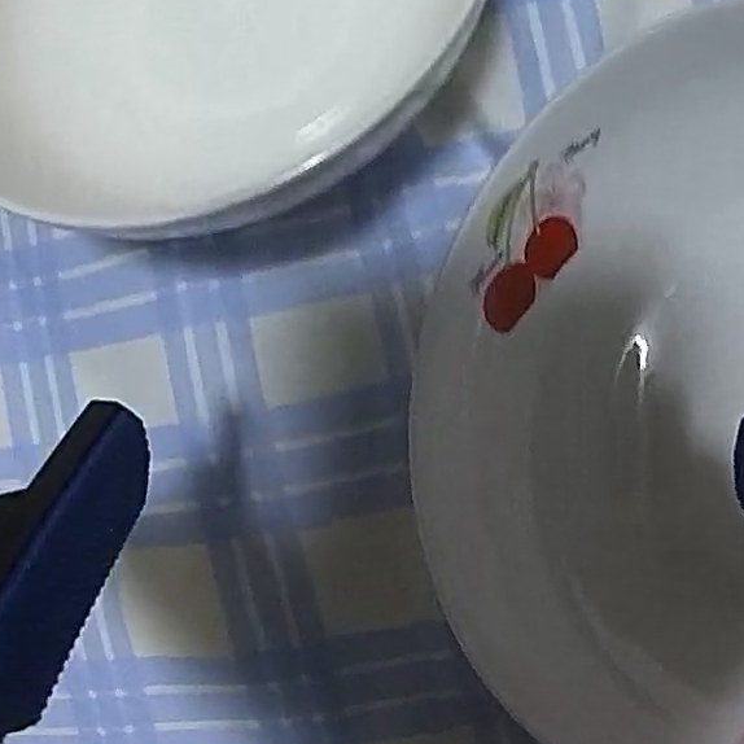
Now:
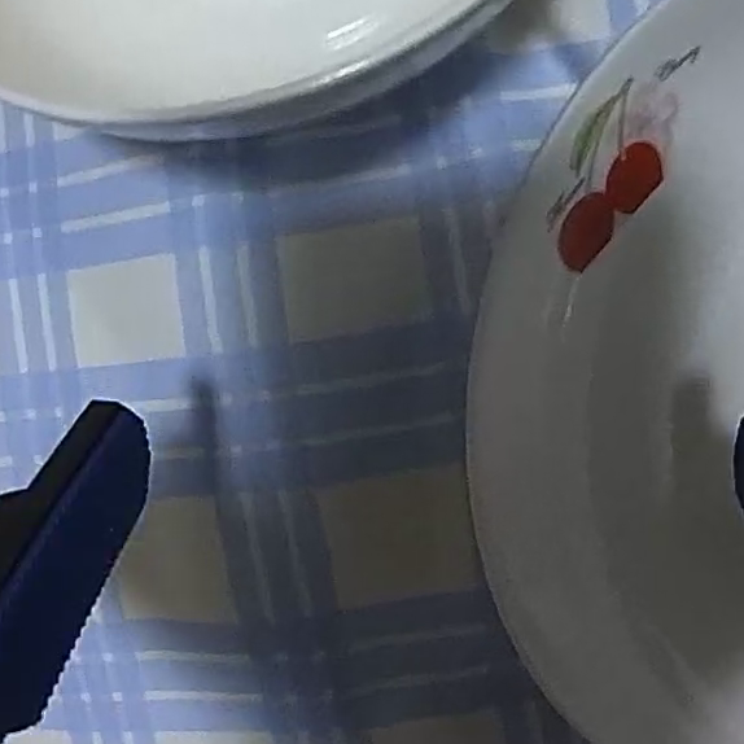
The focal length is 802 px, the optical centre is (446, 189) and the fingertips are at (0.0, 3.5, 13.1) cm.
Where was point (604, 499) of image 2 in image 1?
[549, 529]
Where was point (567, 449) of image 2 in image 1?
[509, 485]
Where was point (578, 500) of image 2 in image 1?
[524, 530]
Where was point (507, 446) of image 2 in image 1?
[453, 488]
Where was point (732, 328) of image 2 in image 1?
[661, 369]
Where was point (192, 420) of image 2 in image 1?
[185, 476]
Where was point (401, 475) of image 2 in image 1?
[371, 516]
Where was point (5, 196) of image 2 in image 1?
[13, 289]
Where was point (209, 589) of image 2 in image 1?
[207, 624]
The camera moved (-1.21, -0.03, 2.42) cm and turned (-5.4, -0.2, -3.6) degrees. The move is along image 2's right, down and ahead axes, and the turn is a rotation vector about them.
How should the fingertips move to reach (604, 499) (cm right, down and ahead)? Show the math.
Same point in image 1: (549, 529)
Lens distortion: too large to triangulate
Depth by eye ≈ 14.1 cm
Right of the camera ≈ 3.0 cm
Down from the camera ≈ 5.8 cm
Offset = (right, down, depth) - fingertips = (3.0, 5.8, 14.1) - (0.0, 3.5, 13.1) = (3.0, 2.3, 1.0) cm
Between the fingers? no
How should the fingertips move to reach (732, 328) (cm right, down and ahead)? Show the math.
Same point in image 1: (661, 369)
Lens distortion: too large to triangulate
Depth by eye ≈ 14.9 cm
Right of the camera ≈ 5.6 cm
Down from the camera ≈ 2.7 cm
Offset = (right, down, depth) - fingertips = (5.6, 2.7, 14.9) - (0.0, 3.5, 13.1) = (5.6, -0.8, 1.8) cm
Between the fingers? no
